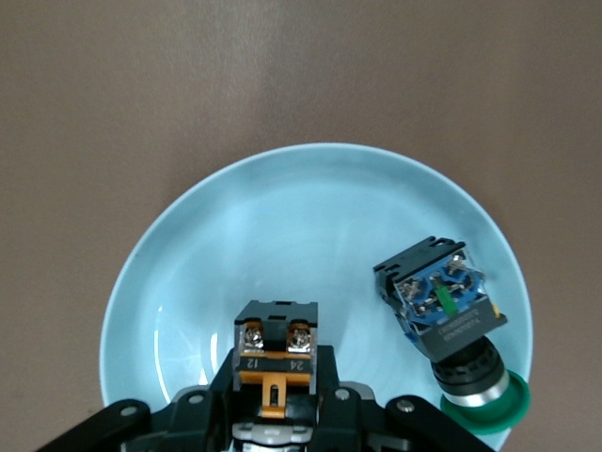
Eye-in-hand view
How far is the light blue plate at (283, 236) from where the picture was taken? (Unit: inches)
Roughly 6.4in.
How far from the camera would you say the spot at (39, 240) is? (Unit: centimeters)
Roughly 15.5cm.
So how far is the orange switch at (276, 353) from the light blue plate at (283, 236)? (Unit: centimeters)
Roughly 5.1cm.
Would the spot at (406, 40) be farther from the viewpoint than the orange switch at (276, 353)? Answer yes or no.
Yes.
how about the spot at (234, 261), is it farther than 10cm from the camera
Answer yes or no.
Yes.
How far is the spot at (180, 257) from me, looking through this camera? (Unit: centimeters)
Roughly 15.6cm.
